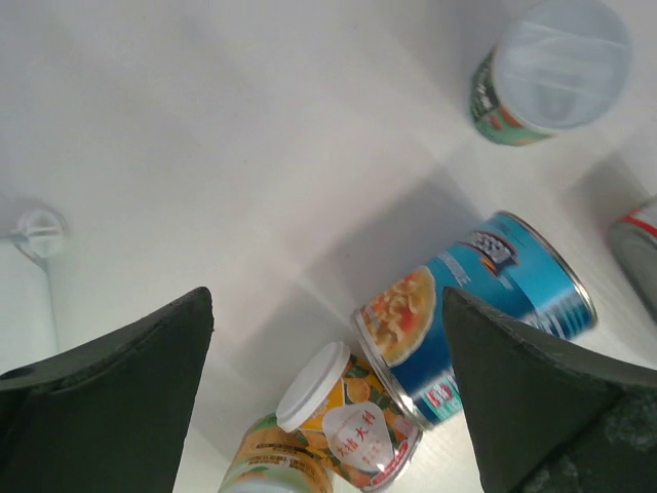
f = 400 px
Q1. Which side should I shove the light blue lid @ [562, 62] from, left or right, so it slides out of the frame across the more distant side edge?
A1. Right.

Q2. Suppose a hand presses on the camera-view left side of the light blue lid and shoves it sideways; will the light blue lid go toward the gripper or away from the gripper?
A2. Away from the gripper.

